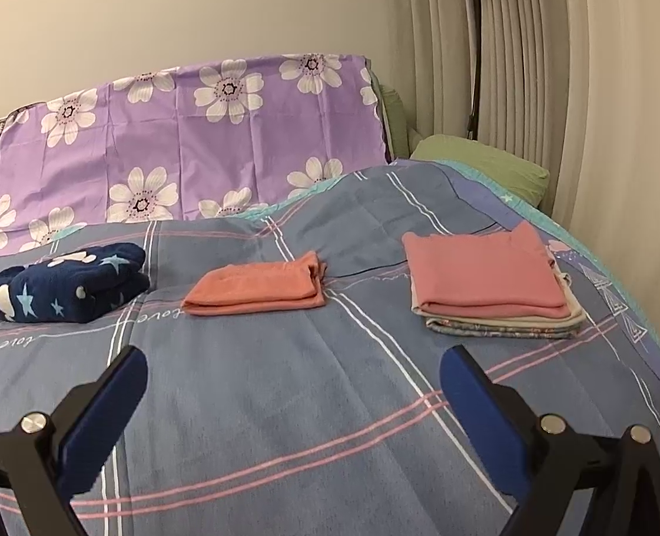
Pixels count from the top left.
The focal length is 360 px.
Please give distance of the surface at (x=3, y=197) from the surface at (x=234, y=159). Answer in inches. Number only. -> 34.5
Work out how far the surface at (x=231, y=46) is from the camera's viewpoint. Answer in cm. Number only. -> 117.1
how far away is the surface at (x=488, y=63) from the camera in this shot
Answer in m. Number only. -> 0.988
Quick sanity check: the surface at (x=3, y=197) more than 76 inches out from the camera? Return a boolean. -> False
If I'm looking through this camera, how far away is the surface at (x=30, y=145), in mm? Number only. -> 900
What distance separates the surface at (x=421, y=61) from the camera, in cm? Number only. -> 130.3
